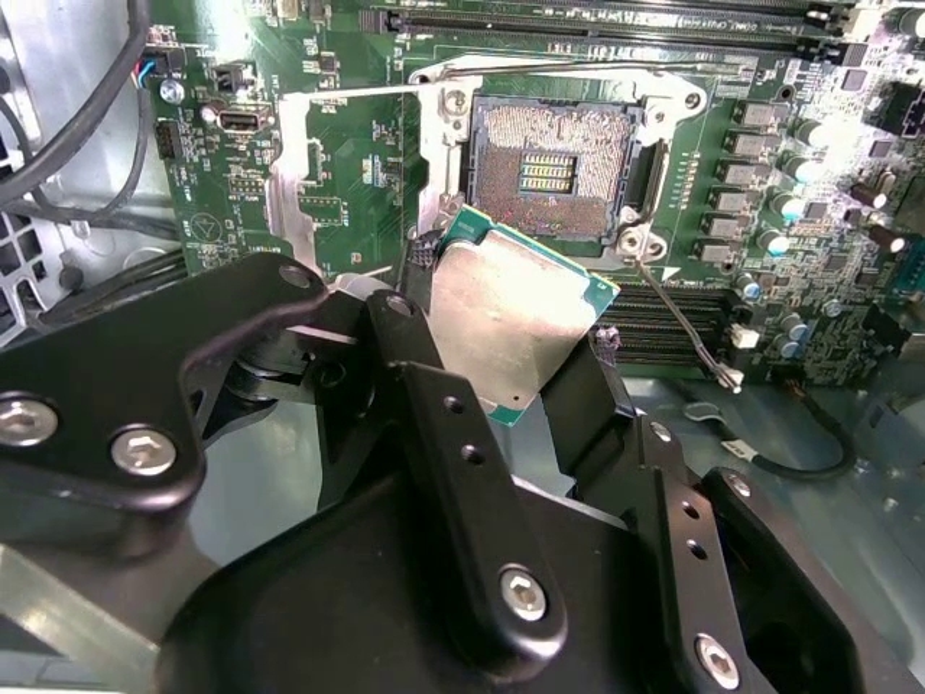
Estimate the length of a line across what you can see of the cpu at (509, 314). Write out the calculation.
True span ≈ 4.4 cm
Endpoints: (436, 255), (564, 359)
Apparent span = √((564 - 436)² + (359 - 255)²) = 165 px
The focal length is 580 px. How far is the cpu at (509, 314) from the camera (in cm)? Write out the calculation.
Depth = focal length × true span / apparent span = 580 × 4.4 / 165 = 15.5 cm
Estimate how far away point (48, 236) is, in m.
0.24
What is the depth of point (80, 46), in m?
0.20
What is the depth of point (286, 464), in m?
0.21
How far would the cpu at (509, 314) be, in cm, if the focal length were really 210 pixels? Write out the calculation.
Depth = focal length × true span / apparent span = 210 × 4.4 / 165 = 5.6 cm
